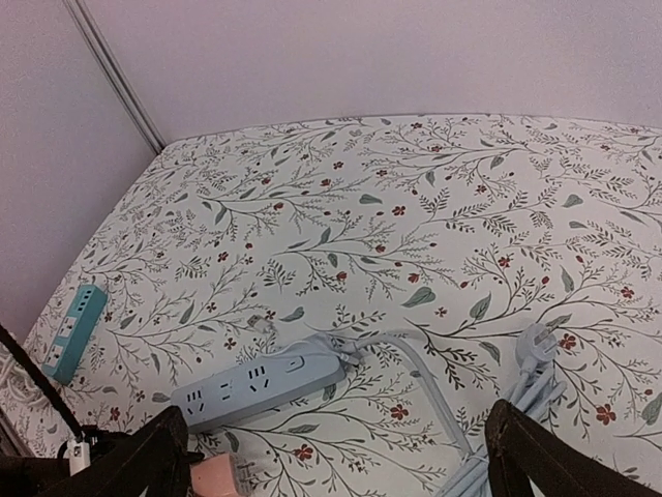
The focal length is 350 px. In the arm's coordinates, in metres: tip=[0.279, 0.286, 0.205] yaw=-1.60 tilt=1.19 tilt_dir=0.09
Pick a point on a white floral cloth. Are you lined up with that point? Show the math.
White floral cloth: at (460, 230)
Spot straight below the gripper: (407, 476)
Gap right in the picture ≈ 0.091 m
Gap up in the picture ≈ 0.242 m
Picture right, in the arm's axes = (cos(yaw), sin(yaw)) = (cos(-1.60), sin(-1.60)) = (-0.029, -1.000)
Picture up, in the arm's axes = (-sin(yaw), cos(yaw)) = (1.000, -0.029)
Move = gap right · picture right + gap up · picture up = 0.091 · (-0.029, -1.000) + 0.242 · (1.000, -0.029) = (0.239, -0.098) m
New position = tip + move = (0.279, 0.286) + (0.239, -0.098) = (0.518, 0.188) m
Distance to move = √(0.239² + (-0.098)²) = 0.258 m
Lined up (within 0.02 m)? 0.258 ≥ 0.02, so no
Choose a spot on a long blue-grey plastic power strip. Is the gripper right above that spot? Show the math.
Long blue-grey plastic power strip: at (259, 385)
Spot straight below the gripper: (407, 476)
Gap right in the picture ≈ -0.118 m
Gap up in the picture ≈ 0.084 m
Picture right, in the arm's axes = (cos(yaw), sin(yaw)) = (cos(-1.60), sin(-1.60)) = (-0.029, -1.000)
Picture up, in the arm's axes = (-sin(yaw), cos(yaw)) = (1.000, -0.029)
Move = gap right · picture right + gap up · picture up = -0.118 · (-0.029, -1.000) + 0.084 · (1.000, -0.029) = (0.087, 0.116) m
New position = tip + move = (0.279, 0.286) + (0.087, 0.116) = (0.366, 0.402) m
Distance to move = √(0.087² + 0.116²) = 0.145 m
Lined up (within 0.02 m)? 0.145 ≥ 0.02, so no
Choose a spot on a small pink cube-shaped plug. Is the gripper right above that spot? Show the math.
Small pink cube-shaped plug: at (221, 475)
Spot straight below the gripper: (407, 476)
Gap right in the picture ≈ -0.145 m
Gap up in the picture ≈ 0.000 m
Picture right, in the arm's axes = (cos(yaw), sin(yaw)) = (cos(-1.60), sin(-1.60)) = (-0.029, -1.000)
Picture up, in the arm's axes = (-sin(yaw), cos(yaw)) = (1.000, -0.029)
Move = gap right · picture right + gap up · picture up = -0.145 · (-0.029, -1.000) + 0.000 · (1.000, -0.029) = (0.004, 0.145) m
New position = tip + move = (0.279, 0.286) + (0.004, 0.145) = (0.283, 0.431) m
Distance to move = √(0.004² + 0.145²) = 0.145 m
Lined up (within 0.02 m)? 0.145 ≥ 0.02, so no
